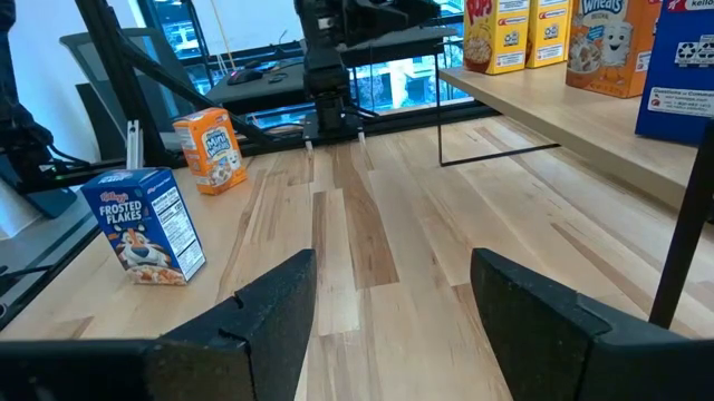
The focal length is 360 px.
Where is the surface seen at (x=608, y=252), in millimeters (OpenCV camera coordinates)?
(236, 50, 348)

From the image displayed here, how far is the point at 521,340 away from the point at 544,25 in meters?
0.434

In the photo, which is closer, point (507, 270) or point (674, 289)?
point (507, 270)

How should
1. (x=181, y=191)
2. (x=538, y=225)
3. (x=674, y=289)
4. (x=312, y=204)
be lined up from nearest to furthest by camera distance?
(x=674, y=289)
(x=538, y=225)
(x=312, y=204)
(x=181, y=191)

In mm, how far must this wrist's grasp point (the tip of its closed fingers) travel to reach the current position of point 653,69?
194

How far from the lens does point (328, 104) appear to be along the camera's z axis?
2.361ft

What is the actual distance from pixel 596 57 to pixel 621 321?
310 mm

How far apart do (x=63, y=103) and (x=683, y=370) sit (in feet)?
13.071

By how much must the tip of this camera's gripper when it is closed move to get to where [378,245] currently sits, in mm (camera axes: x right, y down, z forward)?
(6, 32, 301)

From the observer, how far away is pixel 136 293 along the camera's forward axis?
39.0 cm

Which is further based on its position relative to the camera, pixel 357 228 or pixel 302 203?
pixel 302 203

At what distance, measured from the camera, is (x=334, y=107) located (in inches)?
28.42

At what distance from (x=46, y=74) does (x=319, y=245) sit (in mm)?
3656

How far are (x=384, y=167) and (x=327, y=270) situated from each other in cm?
26.2

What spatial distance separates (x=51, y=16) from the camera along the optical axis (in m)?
2.964

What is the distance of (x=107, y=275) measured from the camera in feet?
1.404

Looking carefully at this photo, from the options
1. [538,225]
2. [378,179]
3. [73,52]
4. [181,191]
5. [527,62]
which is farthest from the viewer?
[73,52]

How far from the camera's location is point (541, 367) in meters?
0.071

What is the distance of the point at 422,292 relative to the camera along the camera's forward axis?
33.5cm

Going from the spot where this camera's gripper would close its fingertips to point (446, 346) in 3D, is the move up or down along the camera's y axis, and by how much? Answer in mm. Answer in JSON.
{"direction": "down", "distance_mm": 95}

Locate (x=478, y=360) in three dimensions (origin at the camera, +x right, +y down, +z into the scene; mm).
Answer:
(84, 118, 265)

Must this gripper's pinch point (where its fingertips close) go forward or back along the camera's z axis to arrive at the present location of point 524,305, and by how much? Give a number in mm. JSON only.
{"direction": "back", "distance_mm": 33}

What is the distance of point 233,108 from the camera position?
1.056m

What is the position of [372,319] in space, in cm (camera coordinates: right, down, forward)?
(0.7, 10.3, 31.4)

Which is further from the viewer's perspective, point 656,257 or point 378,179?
point 378,179

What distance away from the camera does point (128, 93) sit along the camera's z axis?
0.661 metres

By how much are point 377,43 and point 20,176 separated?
0.901 m
